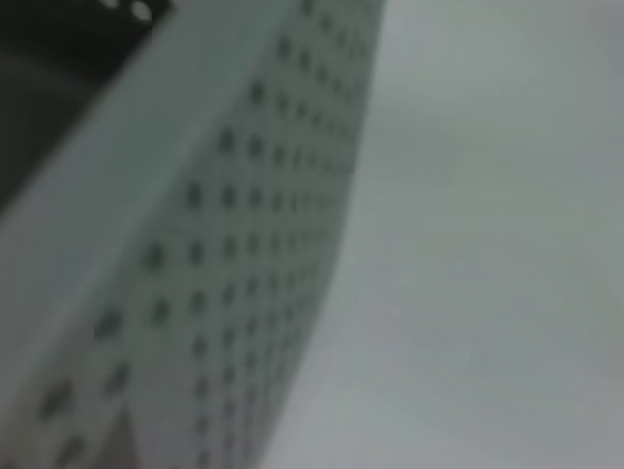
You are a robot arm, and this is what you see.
| nearest to cam (the spot at pixel (413, 328)|the spot at pixel (179, 296)) | The spot at pixel (179, 296) |
| the spot at pixel (297, 290) depth | 8.5 inches |
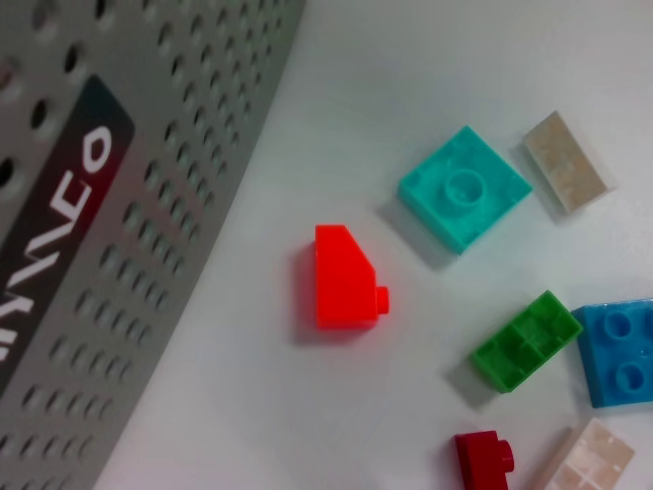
| nearest to cam (the dark red block at (482, 460)|the spot at pixel (301, 163)) | The dark red block at (482, 460) |
| the spot at pixel (467, 223) depth | 8.1 inches |
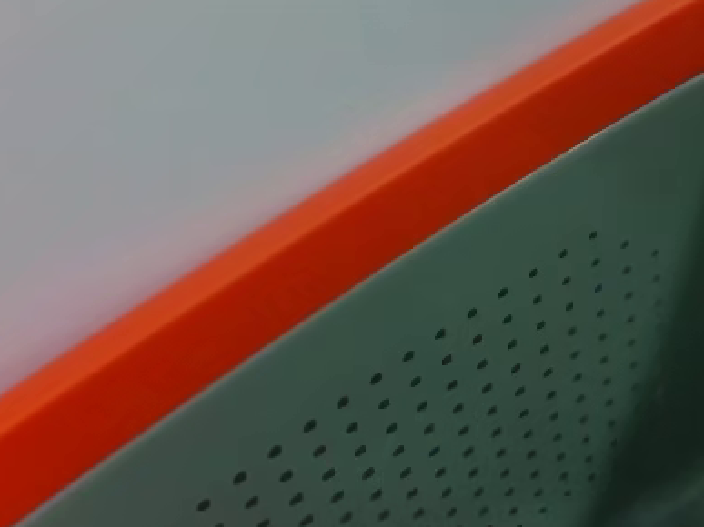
| the spot at pixel (513, 19) depth | 9.7 inches |
